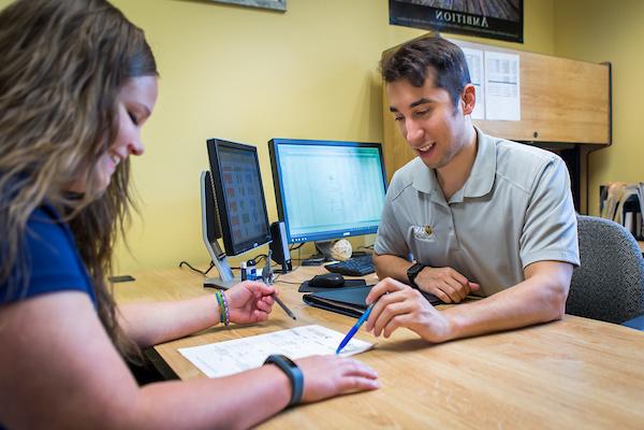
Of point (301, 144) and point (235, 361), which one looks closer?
point (235, 361)

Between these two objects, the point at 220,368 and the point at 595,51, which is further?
the point at 595,51

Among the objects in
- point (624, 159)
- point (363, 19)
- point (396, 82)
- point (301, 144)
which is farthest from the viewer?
point (624, 159)

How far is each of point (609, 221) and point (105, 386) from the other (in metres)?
1.42

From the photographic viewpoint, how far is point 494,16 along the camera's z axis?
9.55 feet

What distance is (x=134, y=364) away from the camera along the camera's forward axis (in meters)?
0.91

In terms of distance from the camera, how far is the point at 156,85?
716 millimetres

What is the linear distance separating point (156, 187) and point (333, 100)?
2.98 ft

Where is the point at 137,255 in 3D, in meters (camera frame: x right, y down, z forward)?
(-0.71, 0.16, 1.98)

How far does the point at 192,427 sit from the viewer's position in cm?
56

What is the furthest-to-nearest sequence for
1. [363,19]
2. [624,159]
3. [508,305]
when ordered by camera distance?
[624,159] → [363,19] → [508,305]

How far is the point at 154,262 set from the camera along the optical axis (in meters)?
2.01

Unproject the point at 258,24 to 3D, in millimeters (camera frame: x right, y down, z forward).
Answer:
(-269, -803, 2154)

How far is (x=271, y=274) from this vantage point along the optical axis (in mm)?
1607

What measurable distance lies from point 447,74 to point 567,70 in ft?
5.72

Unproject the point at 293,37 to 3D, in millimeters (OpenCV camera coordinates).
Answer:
(-125, -781, 2246)

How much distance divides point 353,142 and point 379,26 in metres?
0.72

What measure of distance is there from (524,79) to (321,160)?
4.14 feet

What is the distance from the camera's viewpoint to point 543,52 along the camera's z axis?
318 cm

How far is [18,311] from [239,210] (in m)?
1.02

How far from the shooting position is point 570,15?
3137 mm

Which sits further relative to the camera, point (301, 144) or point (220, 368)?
point (301, 144)

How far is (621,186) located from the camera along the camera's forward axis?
2820 mm
